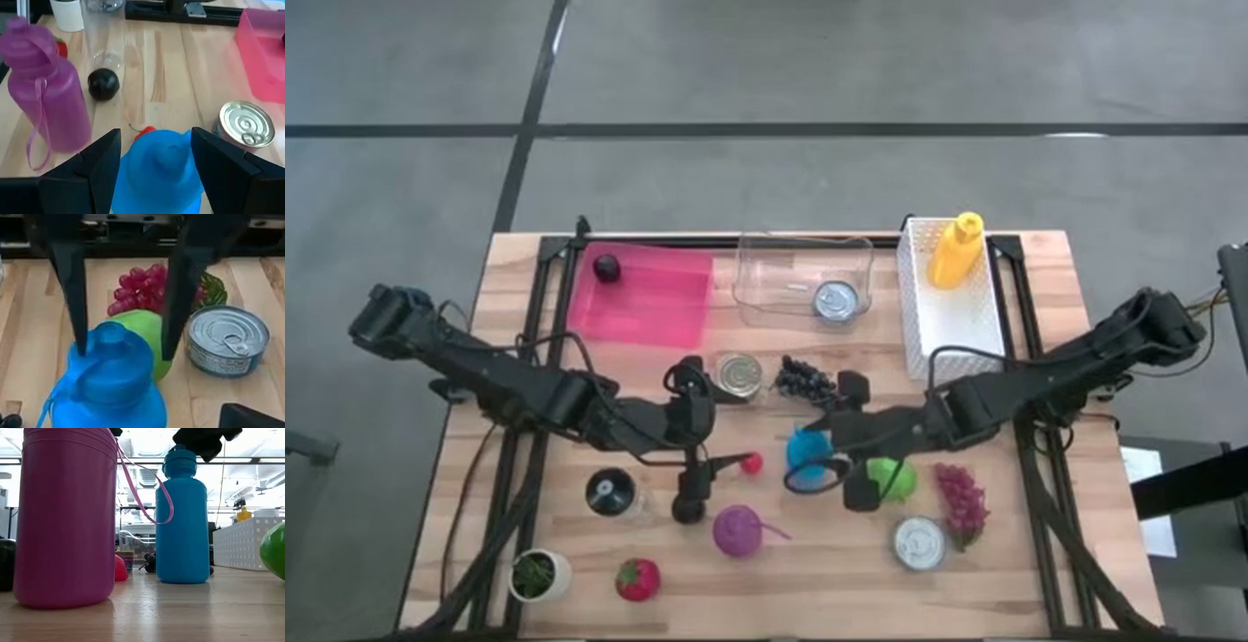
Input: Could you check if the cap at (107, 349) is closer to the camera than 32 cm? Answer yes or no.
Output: yes
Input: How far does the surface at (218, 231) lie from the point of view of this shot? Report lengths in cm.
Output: roughly 20.5 cm
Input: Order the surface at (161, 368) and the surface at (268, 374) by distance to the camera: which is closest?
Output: the surface at (161, 368)
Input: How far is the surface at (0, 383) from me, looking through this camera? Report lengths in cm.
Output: roughly 41.4 cm
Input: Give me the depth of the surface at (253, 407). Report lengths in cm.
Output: roughly 42.0 cm
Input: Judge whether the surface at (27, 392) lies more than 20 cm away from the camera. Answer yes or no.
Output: yes
